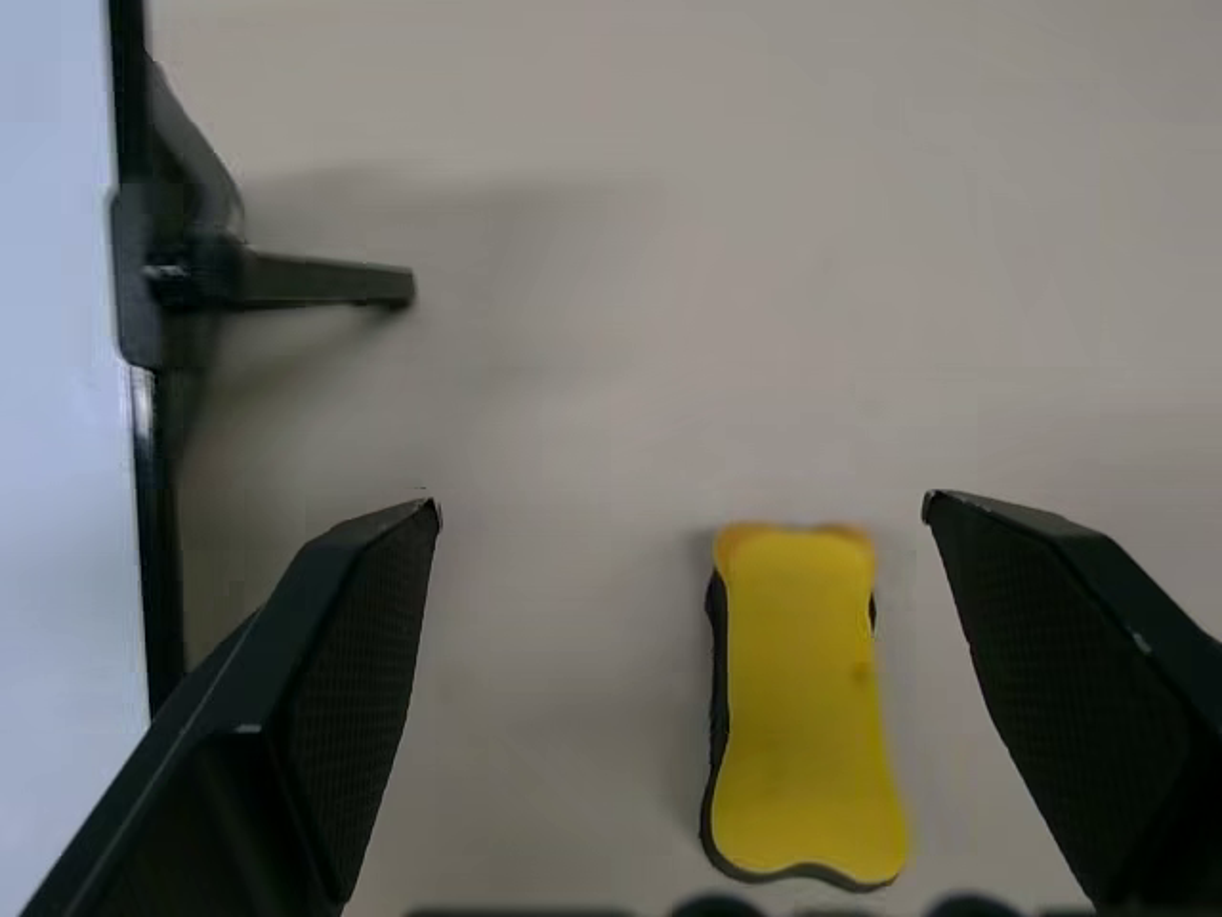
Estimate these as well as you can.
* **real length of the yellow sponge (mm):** 76
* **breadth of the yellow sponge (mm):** 37
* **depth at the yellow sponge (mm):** 160
